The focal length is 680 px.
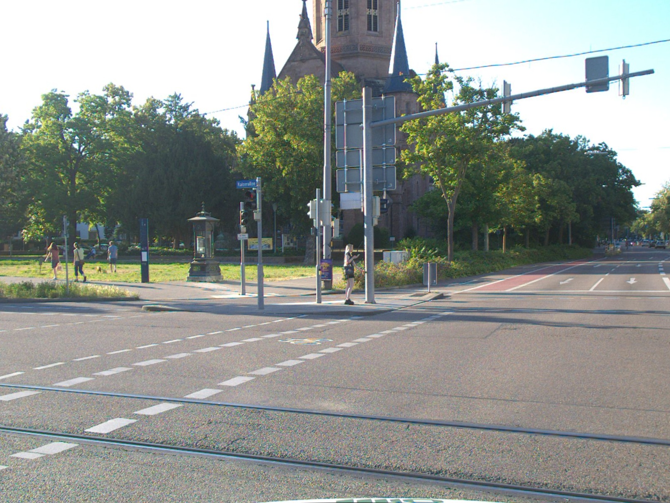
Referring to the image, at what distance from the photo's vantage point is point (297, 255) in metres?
61.5

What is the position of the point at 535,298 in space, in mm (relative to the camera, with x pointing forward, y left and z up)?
(21589, -6460, -1449)

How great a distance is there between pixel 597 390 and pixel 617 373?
119 cm

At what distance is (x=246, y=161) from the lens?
54507 millimetres

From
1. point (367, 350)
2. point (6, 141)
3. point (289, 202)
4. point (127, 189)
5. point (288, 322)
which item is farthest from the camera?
point (127, 189)

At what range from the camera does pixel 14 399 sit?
7.37m

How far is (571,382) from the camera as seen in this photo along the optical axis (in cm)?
780

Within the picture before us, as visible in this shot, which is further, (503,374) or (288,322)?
(288,322)

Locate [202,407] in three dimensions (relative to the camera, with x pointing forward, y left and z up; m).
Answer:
(6.96, 1.36, -1.52)

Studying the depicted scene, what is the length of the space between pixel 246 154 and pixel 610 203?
140 ft

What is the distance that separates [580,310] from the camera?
56.4ft

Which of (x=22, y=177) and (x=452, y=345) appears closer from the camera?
(x=452, y=345)

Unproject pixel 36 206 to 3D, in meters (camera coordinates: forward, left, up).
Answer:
(69.27, 30.22, 4.36)

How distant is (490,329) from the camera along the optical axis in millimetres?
13227

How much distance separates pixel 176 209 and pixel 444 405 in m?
57.9

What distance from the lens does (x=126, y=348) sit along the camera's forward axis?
11.0 metres

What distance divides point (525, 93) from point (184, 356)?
12.9 metres

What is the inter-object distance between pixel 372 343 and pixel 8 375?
5.45 m

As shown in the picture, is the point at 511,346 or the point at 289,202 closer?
the point at 511,346

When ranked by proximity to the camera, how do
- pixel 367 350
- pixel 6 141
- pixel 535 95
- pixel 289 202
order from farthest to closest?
pixel 289 202 → pixel 6 141 → pixel 535 95 → pixel 367 350

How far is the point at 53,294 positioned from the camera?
24117 mm

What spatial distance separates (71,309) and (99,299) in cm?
395

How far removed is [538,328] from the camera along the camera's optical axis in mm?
13327
